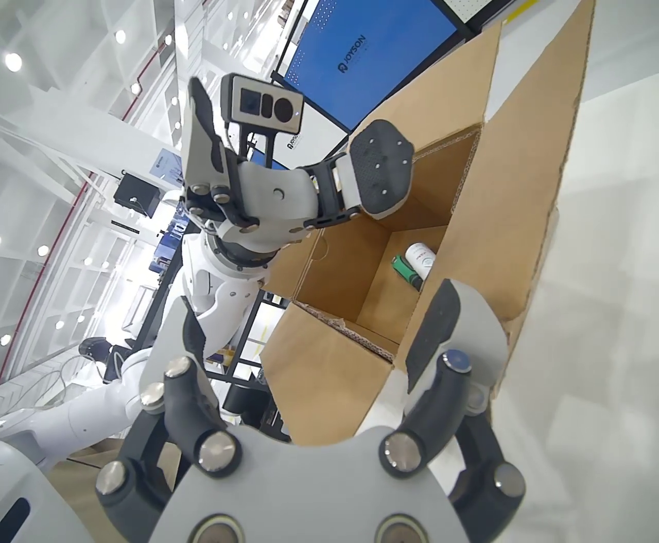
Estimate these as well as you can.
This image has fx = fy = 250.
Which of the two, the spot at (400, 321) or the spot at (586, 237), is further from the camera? The more distant is the spot at (400, 321).
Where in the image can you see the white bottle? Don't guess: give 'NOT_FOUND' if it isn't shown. (420, 260)
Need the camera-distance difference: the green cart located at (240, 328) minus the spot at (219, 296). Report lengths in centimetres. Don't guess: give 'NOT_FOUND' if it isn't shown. NOT_FOUND
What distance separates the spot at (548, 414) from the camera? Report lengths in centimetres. It's about 23.2 centimetres away.
